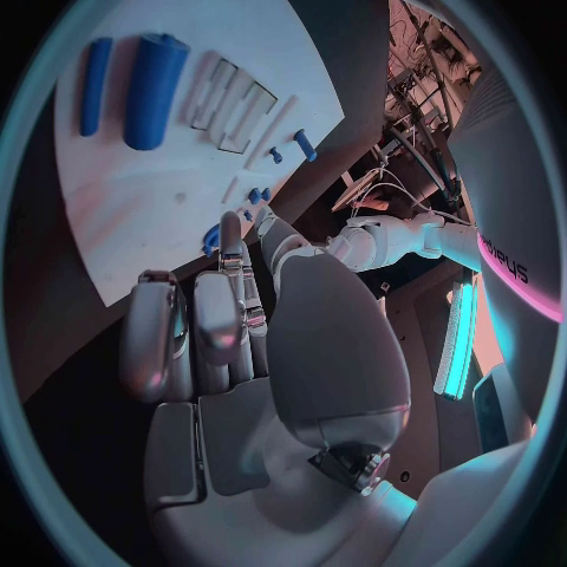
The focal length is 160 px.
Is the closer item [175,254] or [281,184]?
[175,254]

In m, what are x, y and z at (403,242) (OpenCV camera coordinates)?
(0.327, -0.085, 0.339)

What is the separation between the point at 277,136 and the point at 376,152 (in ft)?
4.591

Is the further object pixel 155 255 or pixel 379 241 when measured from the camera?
pixel 379 241

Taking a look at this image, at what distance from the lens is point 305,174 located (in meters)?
0.393

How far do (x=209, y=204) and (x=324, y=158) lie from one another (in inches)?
12.79

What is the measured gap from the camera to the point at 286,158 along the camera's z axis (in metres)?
0.258

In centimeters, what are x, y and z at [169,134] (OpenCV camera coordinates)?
(-9.6, -10.5, 9.6)

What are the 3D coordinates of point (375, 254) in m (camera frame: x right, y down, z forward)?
(0.221, -0.052, 0.326)

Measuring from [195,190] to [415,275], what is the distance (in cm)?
334.4

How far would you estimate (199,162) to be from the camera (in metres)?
0.149

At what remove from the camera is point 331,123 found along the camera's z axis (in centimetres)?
23.7

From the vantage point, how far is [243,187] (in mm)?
252

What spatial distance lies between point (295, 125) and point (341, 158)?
0.358 m

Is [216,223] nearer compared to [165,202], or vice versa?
[165,202]

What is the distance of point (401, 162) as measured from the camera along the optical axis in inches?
41.80

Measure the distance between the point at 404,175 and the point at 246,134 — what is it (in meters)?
1.644

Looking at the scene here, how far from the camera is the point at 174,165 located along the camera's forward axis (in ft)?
0.417

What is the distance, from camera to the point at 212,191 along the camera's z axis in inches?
8.28

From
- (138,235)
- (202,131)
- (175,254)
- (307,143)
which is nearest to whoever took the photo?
(202,131)

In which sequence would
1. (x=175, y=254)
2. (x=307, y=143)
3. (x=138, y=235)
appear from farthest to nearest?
(x=175, y=254), (x=307, y=143), (x=138, y=235)

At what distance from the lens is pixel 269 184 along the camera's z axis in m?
0.306

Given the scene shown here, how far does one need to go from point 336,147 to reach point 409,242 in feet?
0.945
